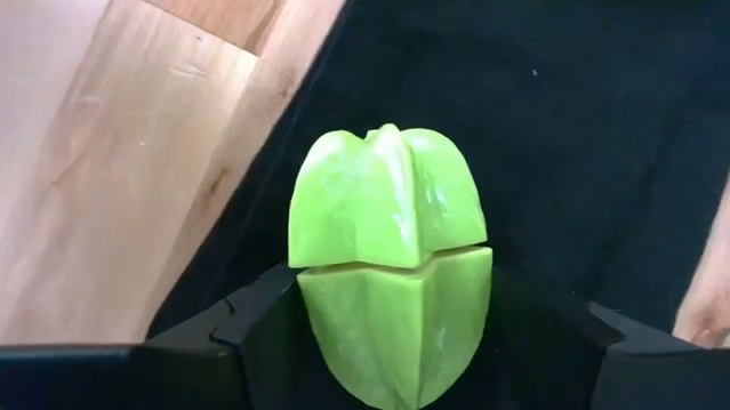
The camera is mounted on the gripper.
**Distance of the lime-green starfruit at (391, 262) from the lens?**
From the look of it, the lime-green starfruit at (391, 262) is 3.3 inches from the camera.

**How far is the surface at (151, 105) from where the picture was taken?**
Seen from the camera, the surface at (151, 105) lies at a depth of 4.4 inches.

**Who is nearer to the camera, the surface at (450, 246) or the surface at (407, 26)?**
Between the surface at (450, 246) and the surface at (407, 26), the one closer to the camera is the surface at (450, 246).

**Straight-line distance, the lime-green starfruit at (391, 262) to the surface at (414, 255)?**
The lime-green starfruit at (391, 262) and the surface at (414, 255) sit about 0.2 inches from each other.

